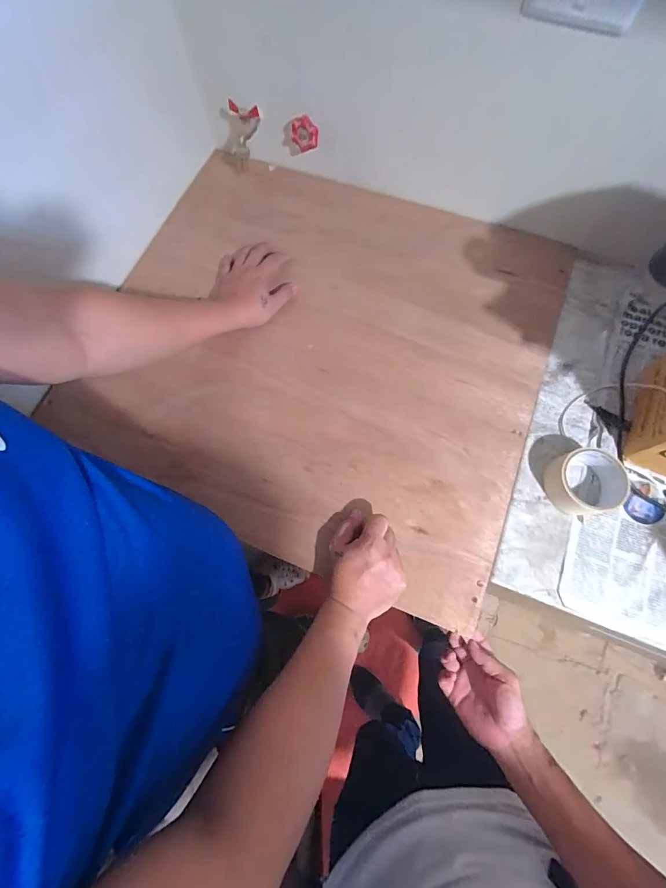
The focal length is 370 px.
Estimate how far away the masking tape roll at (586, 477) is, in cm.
50.4
